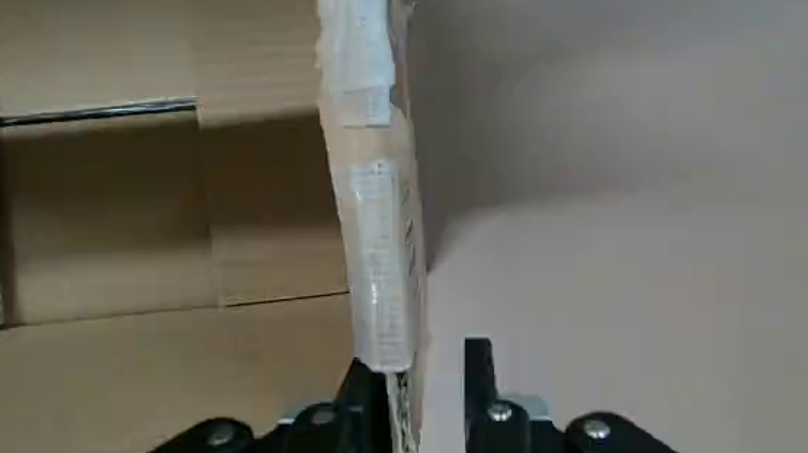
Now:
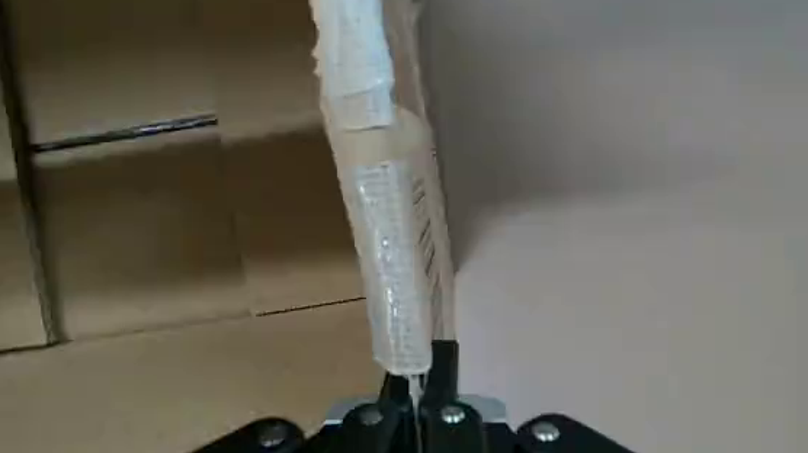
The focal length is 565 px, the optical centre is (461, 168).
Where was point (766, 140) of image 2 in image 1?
[718, 7]
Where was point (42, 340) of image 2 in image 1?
out of view
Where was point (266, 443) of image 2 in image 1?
on the gripper
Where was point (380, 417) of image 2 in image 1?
on the gripper
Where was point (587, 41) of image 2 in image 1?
out of view
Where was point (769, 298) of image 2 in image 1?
[722, 163]
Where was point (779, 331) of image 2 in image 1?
[732, 196]
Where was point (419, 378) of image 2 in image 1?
on the gripper
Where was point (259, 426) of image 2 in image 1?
on the gripper
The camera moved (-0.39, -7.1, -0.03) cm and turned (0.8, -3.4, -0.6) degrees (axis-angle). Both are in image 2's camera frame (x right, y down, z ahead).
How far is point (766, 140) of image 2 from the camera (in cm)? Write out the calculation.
In image 1: (718, 7)
Lens distortion: small
Corrected for the turn = (718, 7) rotated by (-0.8, 3.4, 0.6) degrees = (760, 14)
Shift in y = 14 − 140 = -126 px
Pixels from centre = 14 − 168 = -154 px
Depth = (focal length × move down − pixels from centre × move ahead) ÷ shift = (565 × (-7.1) − (-154) × (-0.03)) ÷ (-126) = (-4011.5 − 4.62) ÷ (-126) = -4016.12 ÷ (-126) = 31.9 cm
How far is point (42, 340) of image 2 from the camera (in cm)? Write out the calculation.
In image 1: out of view, so can't triangulate
Depth by eye ≈ 32.3 cm
